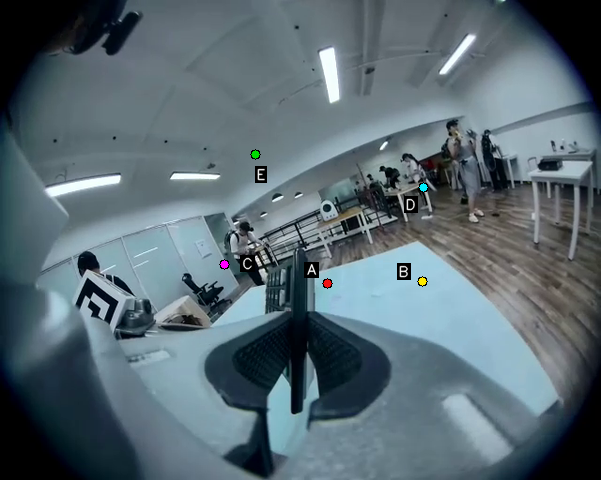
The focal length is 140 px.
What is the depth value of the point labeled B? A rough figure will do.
0.4 m.
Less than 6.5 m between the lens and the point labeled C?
Yes.
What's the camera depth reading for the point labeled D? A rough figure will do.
2.6 m.
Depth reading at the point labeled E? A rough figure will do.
3.7 m.
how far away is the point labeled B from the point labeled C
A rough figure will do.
4.4 m.
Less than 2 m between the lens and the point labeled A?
Yes.
